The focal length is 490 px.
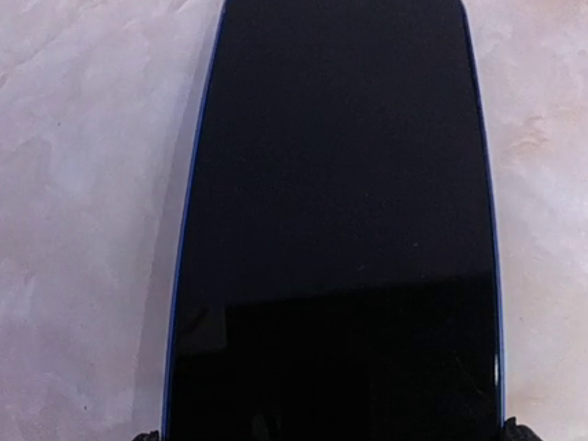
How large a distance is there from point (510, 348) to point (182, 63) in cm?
12.5

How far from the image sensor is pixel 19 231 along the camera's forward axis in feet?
0.46

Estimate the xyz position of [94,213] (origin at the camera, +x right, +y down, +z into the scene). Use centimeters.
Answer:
(-6.0, -0.2, 13.7)

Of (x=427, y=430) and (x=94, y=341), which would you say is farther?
(x=94, y=341)

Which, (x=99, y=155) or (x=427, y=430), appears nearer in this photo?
(x=427, y=430)

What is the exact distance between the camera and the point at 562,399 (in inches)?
4.35

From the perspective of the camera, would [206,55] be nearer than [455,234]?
No

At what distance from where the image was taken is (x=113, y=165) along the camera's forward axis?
0.454 ft

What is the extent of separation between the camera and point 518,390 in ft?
0.37

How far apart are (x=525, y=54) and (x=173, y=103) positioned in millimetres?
107

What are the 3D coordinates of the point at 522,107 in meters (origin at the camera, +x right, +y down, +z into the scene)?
(0.066, -0.033, 0.127)

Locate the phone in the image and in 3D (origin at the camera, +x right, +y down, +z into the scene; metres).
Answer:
(331, 232), at (0.008, 0.003, 0.106)

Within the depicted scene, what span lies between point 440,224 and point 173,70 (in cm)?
9.2

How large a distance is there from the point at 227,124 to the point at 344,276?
0.155 ft

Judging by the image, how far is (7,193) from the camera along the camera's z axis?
142mm

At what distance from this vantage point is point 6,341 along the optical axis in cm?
13.3

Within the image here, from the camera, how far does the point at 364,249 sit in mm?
104

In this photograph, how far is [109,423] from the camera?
0.12 meters
